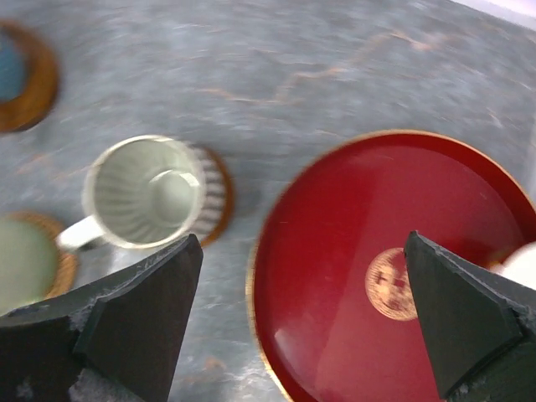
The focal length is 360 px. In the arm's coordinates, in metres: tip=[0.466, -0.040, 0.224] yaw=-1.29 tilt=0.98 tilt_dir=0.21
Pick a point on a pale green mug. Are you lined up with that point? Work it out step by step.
Pale green mug: at (6, 255)
Going straight down, the gripper lands at: (283, 239)
Gap right in the picture ≈ -0.207 m
Gap up in the picture ≈ -0.012 m
Picture right, in the arm's axes = (cos(yaw), sin(yaw)) = (cos(-1.29), sin(-1.29)) = (0.277, -0.961)
Picture up, in the arm's axes = (-sin(yaw), cos(yaw)) = (0.961, 0.277)
Move = gap right · picture right + gap up · picture up = -0.207 · (0.277, -0.961) + (-0.012) · (0.961, 0.277) = (-0.069, 0.196) m
New position = tip + move = (0.466, -0.040) + (-0.069, 0.196) = (0.397, 0.156) m
Distance to move = √((-0.069)² + 0.196²) = 0.208 m
Lined up (within 0.02 m)? 0.208 ≥ 0.02, so no
